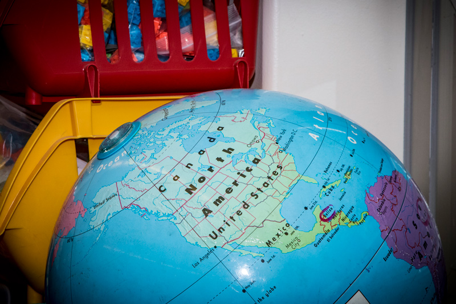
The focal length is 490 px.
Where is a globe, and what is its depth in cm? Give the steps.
Pixel: (245, 211)
Endpoints: (62, 209), (430, 214)
Size in pixels = sqrt((430 - 62)^2 + (214 - 209)^2) = 368 px
Real size ≈ 26.6 cm
Depth = focal length * real size / size in pixels = 490 * 26.6 / 368 = 35.4 cm
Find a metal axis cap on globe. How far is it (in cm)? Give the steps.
Pixel: (118, 139)
Endpoints: (97, 157), (138, 121)
Size in pixels = sqrt((138 - 97)^2 + (157 - 121)^2) = 55 px
Real size ≈ 4.6 cm
Depth = focal length * real size / size in pixels = 490 * 4.6 / 55 = 41.0 cm
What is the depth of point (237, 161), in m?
0.36
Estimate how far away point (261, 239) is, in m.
0.33
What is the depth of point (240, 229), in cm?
33.5
